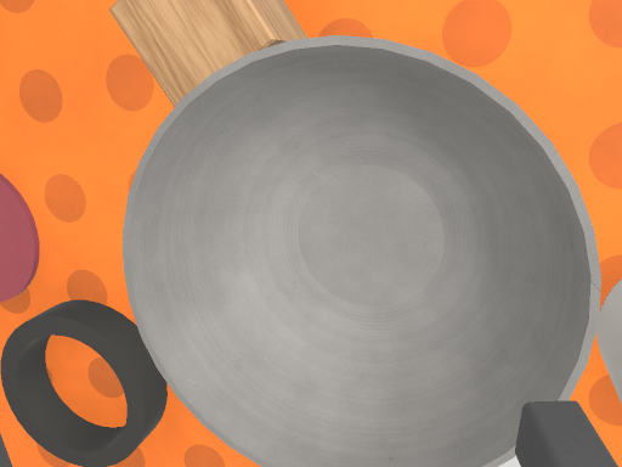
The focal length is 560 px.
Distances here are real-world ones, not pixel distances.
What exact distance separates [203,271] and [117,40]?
12.6cm

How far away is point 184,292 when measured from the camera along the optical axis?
0.25m

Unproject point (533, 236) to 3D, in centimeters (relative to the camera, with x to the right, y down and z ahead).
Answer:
(8.7, 0.1, 21.7)

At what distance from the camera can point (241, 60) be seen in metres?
0.19

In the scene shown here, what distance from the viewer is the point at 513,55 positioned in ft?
0.76

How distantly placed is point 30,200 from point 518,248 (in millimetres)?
268

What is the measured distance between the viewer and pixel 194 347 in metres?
0.25

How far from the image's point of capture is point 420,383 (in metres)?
0.26

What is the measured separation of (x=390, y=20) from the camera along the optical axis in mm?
242

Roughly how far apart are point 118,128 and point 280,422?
6.78 inches

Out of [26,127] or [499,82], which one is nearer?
[499,82]

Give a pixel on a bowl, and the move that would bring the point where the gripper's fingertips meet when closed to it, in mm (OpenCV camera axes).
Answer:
(360, 258), offset (33, -22, 177)

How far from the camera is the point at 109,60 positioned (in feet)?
0.94

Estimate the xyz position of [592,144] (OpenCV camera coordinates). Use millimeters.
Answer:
(118, -37, 233)

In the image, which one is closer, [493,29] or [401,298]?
[493,29]

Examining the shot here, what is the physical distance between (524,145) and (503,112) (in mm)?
17

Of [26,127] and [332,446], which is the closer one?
[332,446]

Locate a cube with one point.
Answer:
(201, 35)

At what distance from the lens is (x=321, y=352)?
0.908ft
